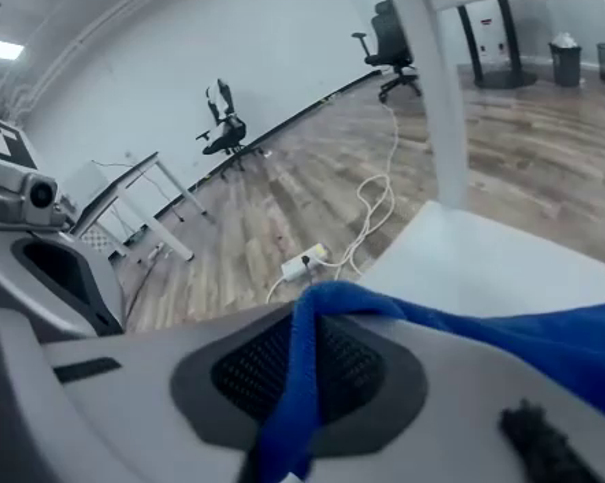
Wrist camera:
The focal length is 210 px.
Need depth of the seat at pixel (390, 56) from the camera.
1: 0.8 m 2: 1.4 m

2

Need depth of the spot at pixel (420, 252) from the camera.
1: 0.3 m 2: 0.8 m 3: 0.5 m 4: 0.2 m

4

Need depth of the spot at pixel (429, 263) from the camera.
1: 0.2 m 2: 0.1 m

1

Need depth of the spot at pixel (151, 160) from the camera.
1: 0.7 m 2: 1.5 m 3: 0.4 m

2

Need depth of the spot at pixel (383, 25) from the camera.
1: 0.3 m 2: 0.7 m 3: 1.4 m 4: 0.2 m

3

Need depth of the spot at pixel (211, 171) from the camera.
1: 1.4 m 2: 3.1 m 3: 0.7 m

2

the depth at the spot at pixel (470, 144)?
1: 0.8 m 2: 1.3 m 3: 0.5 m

1

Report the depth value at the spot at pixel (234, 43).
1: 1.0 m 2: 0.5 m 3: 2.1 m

3

